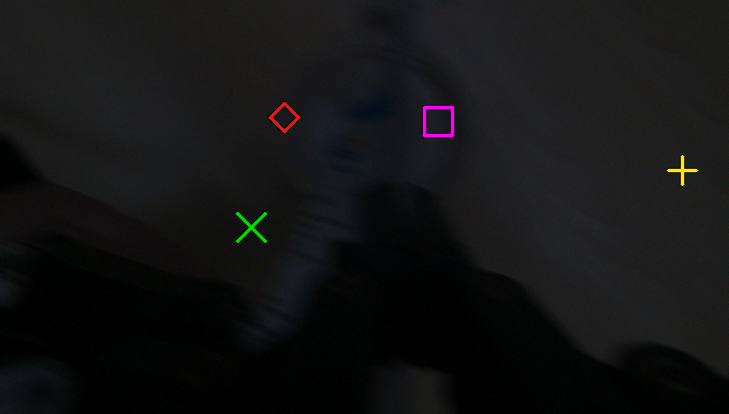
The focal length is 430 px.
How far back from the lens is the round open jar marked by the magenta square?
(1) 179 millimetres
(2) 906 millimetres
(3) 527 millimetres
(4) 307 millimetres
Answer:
1
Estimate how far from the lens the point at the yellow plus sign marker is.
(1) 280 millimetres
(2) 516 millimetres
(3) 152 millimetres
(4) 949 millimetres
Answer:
1
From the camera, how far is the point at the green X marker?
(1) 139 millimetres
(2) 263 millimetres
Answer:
2
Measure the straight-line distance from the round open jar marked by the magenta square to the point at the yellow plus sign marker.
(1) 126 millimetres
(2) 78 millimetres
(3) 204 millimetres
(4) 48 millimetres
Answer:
3
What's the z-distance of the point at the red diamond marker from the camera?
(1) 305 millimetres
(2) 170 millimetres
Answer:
2
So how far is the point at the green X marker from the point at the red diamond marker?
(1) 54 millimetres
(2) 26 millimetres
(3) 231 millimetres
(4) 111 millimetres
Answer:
4
